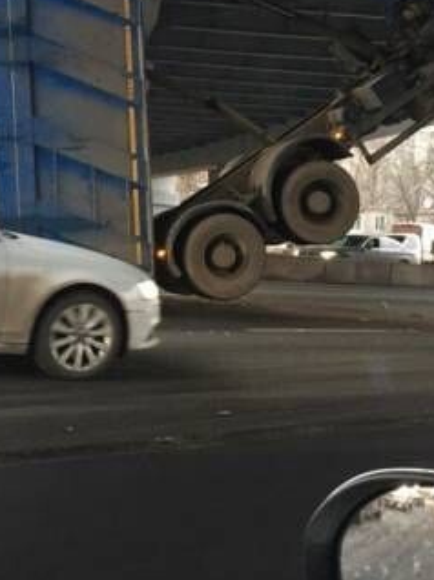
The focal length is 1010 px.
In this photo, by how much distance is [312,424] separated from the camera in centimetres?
741

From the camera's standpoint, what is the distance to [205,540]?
4.66 metres

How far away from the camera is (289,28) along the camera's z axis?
19.1m

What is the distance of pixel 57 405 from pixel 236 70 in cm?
1818

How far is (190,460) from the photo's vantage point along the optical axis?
6118 millimetres

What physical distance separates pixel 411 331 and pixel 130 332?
7.07 m

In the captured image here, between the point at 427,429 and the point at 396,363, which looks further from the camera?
the point at 396,363

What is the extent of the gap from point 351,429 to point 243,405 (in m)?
0.99

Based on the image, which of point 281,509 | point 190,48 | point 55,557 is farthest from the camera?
point 190,48

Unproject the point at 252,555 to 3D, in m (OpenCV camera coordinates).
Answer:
(0.15, 1.14, 4.52)

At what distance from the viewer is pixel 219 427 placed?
7078 mm

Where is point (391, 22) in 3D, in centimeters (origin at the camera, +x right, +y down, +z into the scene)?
(243, -372, 1389)

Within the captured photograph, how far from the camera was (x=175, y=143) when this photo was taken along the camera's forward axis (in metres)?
45.9

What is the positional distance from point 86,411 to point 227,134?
34.4 m

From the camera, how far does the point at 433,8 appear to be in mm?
13121

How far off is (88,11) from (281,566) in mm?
8155

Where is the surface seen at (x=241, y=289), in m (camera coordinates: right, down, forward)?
(0.31, -0.02, 12.83)

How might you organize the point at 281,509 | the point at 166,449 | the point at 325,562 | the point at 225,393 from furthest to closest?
the point at 225,393
the point at 166,449
the point at 281,509
the point at 325,562

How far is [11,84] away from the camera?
1097 centimetres

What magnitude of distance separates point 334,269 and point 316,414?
1844 centimetres

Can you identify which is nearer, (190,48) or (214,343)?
(214,343)

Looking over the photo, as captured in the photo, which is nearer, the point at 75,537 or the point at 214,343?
the point at 75,537

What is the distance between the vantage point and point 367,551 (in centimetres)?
211
